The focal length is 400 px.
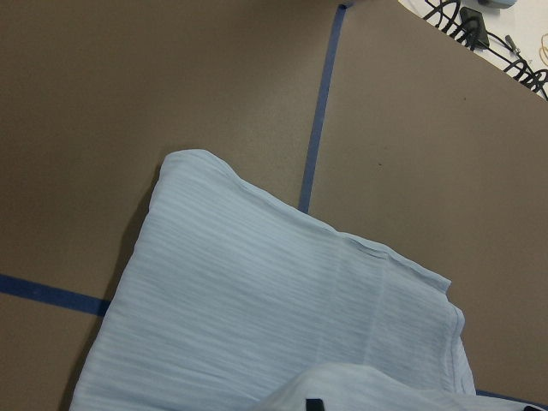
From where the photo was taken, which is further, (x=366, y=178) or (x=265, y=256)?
(x=366, y=178)

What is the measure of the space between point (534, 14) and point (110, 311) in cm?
97.4

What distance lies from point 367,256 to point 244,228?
0.118 meters

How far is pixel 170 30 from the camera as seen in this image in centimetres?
32.3

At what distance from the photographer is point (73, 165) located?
0.265 m

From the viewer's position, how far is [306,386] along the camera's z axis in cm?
26.3

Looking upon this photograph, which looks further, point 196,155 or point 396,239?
point 396,239

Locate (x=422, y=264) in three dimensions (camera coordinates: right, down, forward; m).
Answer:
(0.140, 0.053, 0.377)

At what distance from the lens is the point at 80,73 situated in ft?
0.927

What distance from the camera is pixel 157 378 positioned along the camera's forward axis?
25.3 cm

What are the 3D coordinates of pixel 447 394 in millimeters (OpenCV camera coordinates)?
(141, 152, 323)

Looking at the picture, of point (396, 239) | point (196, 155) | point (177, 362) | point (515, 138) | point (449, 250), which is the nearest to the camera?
point (177, 362)

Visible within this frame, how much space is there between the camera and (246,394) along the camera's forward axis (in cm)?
27.3

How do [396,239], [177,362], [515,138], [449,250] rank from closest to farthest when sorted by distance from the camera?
[177,362] < [396,239] < [449,250] < [515,138]

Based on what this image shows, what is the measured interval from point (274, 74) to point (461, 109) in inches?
9.60

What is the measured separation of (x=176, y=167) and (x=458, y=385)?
309 millimetres

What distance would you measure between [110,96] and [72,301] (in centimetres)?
14.5

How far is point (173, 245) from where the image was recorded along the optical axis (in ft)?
0.903

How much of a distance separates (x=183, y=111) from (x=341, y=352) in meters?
0.225

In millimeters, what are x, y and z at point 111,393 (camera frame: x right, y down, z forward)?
(-98, 112, 240)

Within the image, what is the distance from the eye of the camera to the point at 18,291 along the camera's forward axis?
23.3 cm

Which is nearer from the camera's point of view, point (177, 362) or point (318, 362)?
point (177, 362)

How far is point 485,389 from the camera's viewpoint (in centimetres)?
37.0
